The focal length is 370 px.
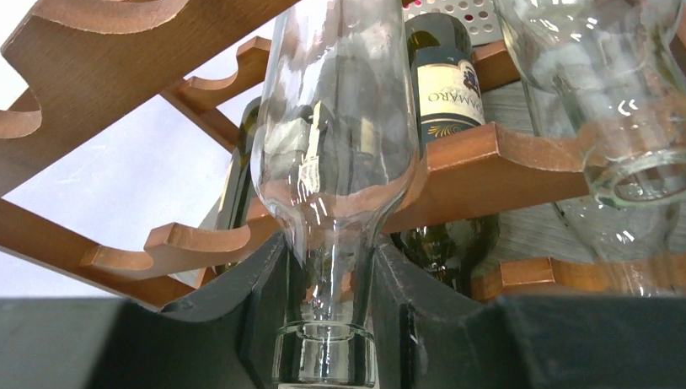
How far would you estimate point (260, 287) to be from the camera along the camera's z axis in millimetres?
88

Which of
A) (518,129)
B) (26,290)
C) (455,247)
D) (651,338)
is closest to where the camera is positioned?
(651,338)

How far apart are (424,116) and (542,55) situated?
0.397ft

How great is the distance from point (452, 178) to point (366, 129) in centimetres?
3.8

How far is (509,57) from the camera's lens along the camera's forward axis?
1.029 ft

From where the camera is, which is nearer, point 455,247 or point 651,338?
point 651,338

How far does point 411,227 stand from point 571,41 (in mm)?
91

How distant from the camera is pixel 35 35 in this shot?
0.10 meters

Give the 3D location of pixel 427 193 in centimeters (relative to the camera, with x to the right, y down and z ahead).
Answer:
(3.3, 0.0, 14.4)

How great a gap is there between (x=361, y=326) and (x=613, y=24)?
12.7 cm

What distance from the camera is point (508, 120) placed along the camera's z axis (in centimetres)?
31.8

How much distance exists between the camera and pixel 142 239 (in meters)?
0.55

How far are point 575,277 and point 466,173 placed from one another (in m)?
0.12

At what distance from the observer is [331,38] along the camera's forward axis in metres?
0.13

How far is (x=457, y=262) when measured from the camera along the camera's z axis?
8.91 inches

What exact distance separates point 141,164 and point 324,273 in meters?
0.51

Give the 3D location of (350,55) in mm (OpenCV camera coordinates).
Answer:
(2, -49, 128)

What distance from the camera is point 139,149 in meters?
0.52

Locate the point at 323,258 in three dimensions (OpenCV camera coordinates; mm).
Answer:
(-6, 21, 117)

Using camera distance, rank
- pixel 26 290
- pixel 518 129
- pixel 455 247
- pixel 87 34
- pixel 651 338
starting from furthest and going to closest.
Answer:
pixel 26 290 > pixel 518 129 > pixel 455 247 > pixel 87 34 > pixel 651 338

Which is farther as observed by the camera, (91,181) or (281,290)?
(91,181)

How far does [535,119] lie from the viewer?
9.00 inches

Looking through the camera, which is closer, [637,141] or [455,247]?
[637,141]
